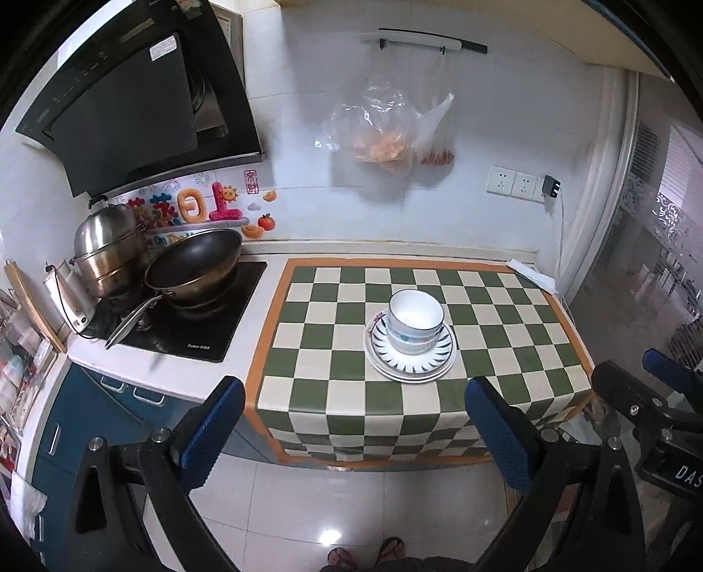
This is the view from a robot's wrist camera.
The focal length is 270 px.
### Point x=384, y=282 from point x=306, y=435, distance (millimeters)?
~465 mm.

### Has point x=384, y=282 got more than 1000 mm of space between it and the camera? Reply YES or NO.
NO.

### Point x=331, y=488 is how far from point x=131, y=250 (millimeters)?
~1193 mm.

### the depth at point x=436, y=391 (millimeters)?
~507 mm.

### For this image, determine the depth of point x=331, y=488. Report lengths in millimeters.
~951 mm.

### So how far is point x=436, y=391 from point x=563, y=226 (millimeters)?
~739 mm.

